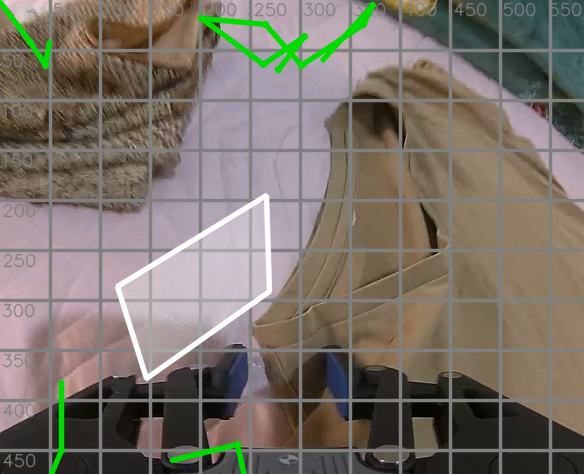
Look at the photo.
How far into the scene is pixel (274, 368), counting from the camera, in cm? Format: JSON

{"result_cm": 14.4}

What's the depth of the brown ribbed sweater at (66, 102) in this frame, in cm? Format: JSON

{"result_cm": 15.5}

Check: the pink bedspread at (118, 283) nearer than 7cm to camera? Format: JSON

{"result": false}

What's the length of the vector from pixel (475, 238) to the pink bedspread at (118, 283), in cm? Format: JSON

{"result_cm": 21.8}

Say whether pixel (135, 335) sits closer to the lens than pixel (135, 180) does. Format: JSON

{"result": true}

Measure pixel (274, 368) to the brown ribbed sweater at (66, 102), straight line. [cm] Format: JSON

{"result_cm": 17.9}

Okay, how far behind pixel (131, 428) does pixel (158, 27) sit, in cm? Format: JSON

{"result_cm": 11.5}

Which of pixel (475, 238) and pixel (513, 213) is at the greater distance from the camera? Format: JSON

{"result": "pixel (513, 213)"}

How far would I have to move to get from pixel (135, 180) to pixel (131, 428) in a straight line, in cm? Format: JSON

{"result_cm": 13.3}

